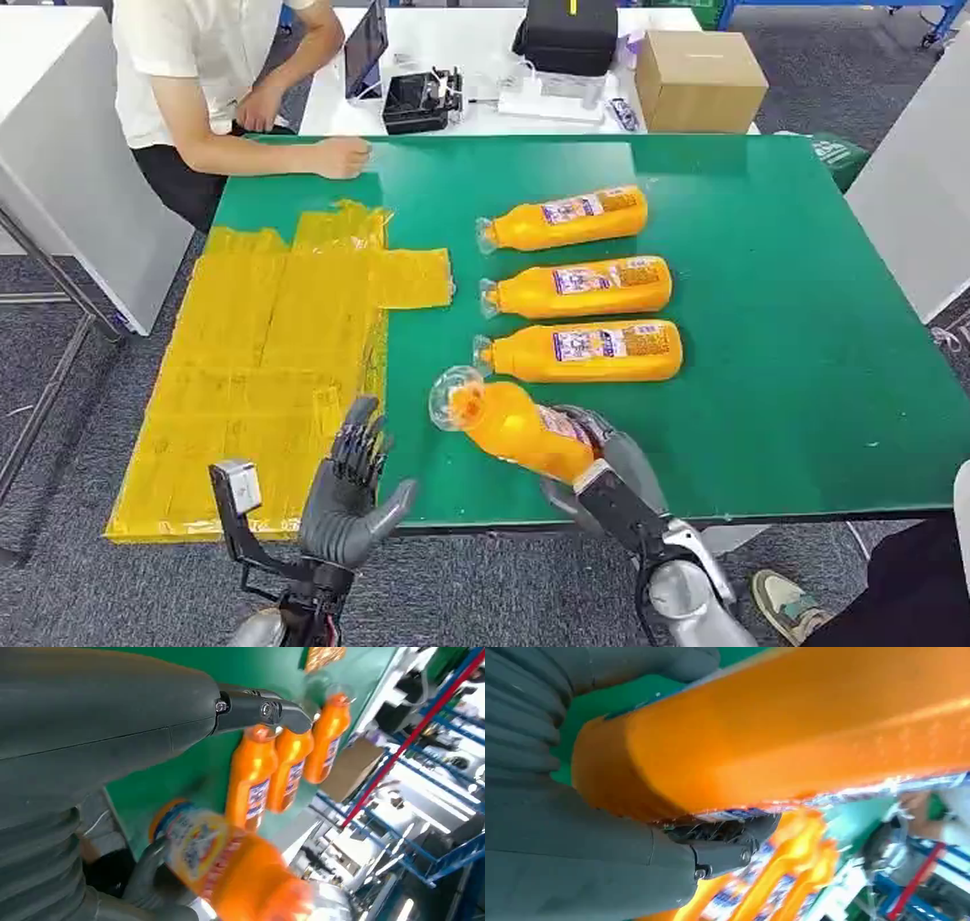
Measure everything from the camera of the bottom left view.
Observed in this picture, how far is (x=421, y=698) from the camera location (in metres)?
0.732
